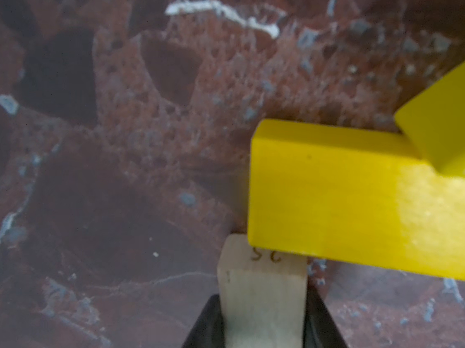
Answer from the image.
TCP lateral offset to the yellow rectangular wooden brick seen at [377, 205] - right by 2.5 cm
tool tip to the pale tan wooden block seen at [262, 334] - 1.0 cm
